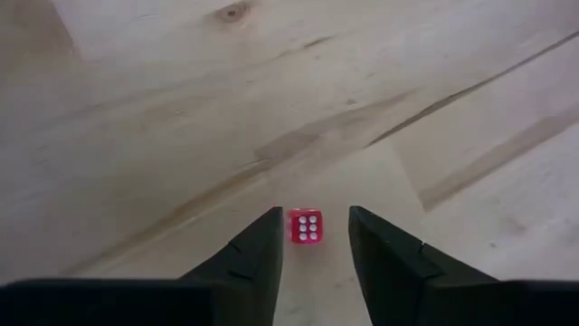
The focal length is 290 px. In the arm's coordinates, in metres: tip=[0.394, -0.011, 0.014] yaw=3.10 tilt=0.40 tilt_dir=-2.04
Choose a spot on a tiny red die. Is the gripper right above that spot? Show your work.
Tiny red die: pixel (306, 220)
Where the gripper would land: (306, 209)
Error right in the image ≈ -0.001 m
Error up in the image ≈ -0.005 m
Image right, in the arm's axes = (cos(yaw), sin(yaw)) = (cos(3.10), sin(3.10)) = (-0.999, 0.042)
Image up, in the arm's axes = (-sin(yaw), cos(yaw)) = (-0.042, -0.999)
Move = error right × image right + error up × image up = -0.001 × (-0.999, 0.042) + (-0.005) × (-0.042, -0.999) = (0.001, 0.005) m
New position = tip + move = (0.394, -0.011) + (0.001, 0.005) = (0.395, -0.006) m
Length of the move = √(0.001² + 0.005²) = 0.005 m
Lined up (within 0.02 m)? 0.005 < 0.02, so yes
